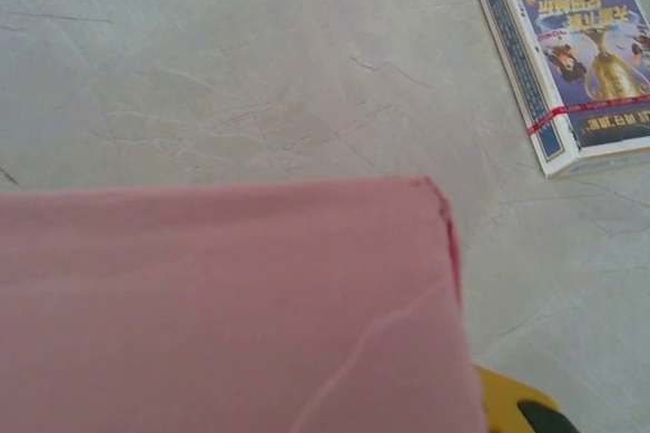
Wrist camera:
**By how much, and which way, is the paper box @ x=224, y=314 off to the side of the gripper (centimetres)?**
Estimate: 3.5 centimetres to the left.

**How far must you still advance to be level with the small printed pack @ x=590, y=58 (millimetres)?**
That'd be 101 millimetres.

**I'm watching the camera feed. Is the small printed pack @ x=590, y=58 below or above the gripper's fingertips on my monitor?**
The small printed pack @ x=590, y=58 appears above the gripper's fingertips in the photo.

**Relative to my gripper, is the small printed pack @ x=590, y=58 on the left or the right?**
For the small printed pack @ x=590, y=58, it's right.

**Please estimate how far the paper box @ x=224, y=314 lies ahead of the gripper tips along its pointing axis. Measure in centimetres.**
The paper box @ x=224, y=314: 2.0 centimetres.

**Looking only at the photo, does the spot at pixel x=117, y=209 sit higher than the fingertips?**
Yes.

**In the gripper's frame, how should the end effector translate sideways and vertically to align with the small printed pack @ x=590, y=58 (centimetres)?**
Move 8.8 centimetres to the right and 4.6 centimetres up.

